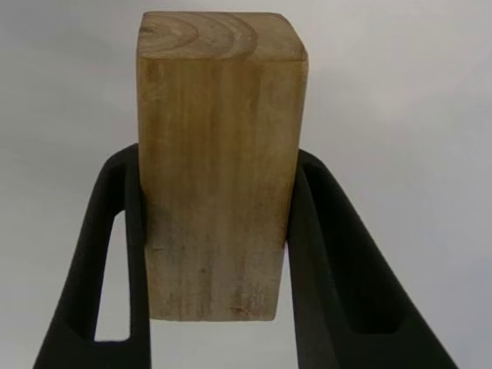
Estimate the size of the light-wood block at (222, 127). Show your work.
Actual span ≈ 6.3 cm
Endpoints: (222, 12), (222, 321)
Span in pixels = 321 − 12 = 309 px
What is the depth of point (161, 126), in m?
0.10
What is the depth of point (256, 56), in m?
0.09
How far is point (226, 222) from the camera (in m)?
0.11
